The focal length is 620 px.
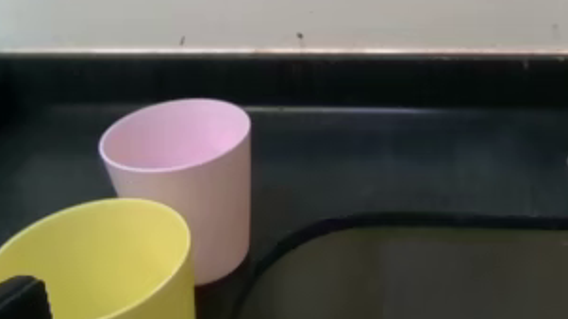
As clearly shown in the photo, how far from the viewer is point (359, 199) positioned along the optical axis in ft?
1.145

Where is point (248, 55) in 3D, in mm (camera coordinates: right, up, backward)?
(-25, 77, -455)

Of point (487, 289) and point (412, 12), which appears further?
point (412, 12)

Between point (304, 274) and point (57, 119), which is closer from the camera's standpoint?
point (304, 274)

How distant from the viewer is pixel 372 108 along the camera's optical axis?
44.5 cm

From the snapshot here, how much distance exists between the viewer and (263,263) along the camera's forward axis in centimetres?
30.8

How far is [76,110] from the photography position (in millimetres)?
477

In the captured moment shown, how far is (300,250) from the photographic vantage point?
0.322 meters

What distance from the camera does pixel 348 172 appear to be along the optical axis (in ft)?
1.221

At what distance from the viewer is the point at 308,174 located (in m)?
0.375

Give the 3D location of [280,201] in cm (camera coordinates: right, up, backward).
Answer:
(-0.1, -2.3, -35.5)

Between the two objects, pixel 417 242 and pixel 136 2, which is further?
pixel 136 2

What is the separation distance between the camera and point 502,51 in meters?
0.430

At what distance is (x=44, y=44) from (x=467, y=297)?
377 millimetres

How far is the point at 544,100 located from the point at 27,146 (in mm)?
357

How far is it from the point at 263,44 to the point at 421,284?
228 millimetres

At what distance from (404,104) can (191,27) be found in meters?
0.172
